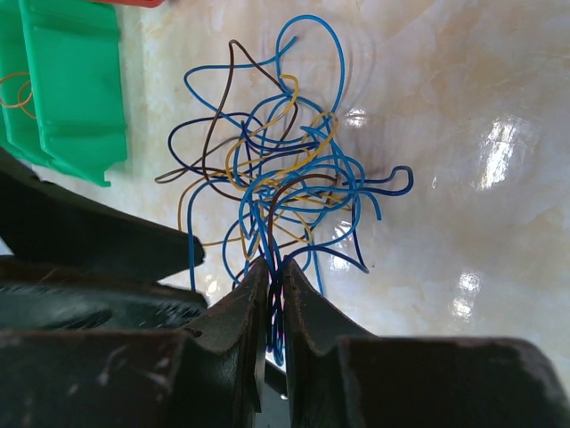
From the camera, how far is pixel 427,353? 3.3 centimetres
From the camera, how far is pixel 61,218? 15.1 centimetres
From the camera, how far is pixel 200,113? 27.5 centimetres
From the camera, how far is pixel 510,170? 14.3 centimetres
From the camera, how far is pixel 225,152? 26.3 centimetres
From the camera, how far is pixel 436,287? 17.3 centimetres
